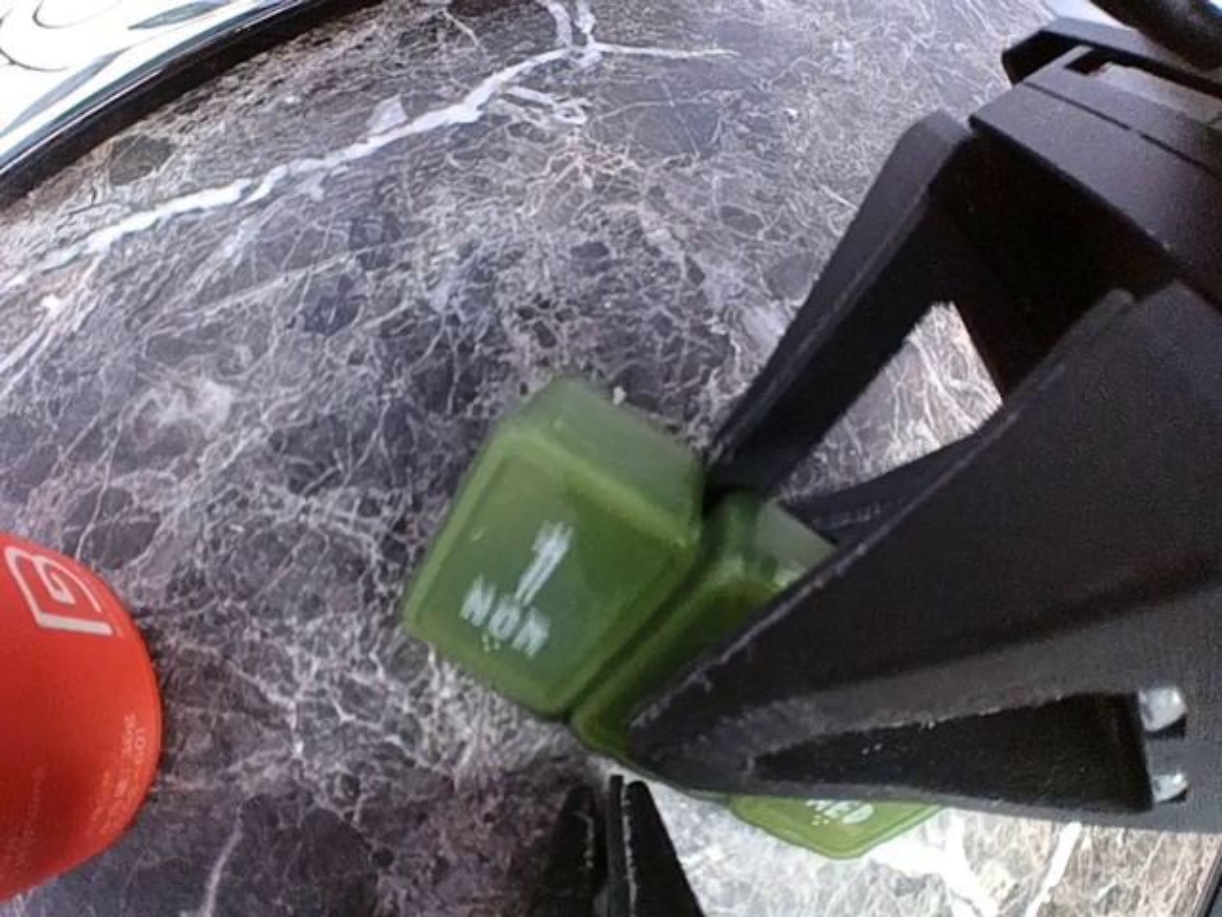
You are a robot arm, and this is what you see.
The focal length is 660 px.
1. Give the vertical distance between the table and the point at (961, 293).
59 millimetres.
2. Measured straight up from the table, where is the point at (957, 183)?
68 millimetres.
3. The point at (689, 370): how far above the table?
0 millimetres.
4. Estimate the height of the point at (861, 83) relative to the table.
0 millimetres.
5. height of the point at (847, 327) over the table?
50 millimetres.
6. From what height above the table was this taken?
106 millimetres.
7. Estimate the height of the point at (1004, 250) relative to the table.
65 millimetres.
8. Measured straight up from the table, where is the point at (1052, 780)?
55 millimetres.
